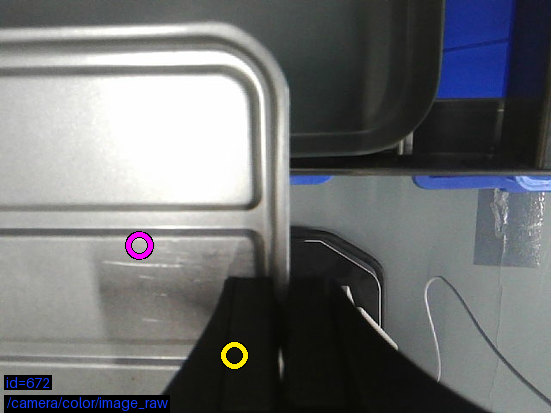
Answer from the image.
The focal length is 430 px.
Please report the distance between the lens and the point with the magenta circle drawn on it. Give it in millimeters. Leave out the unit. 129
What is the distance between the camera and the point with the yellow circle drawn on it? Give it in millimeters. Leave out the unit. 83
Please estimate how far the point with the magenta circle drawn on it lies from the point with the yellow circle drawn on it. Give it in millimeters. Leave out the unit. 58
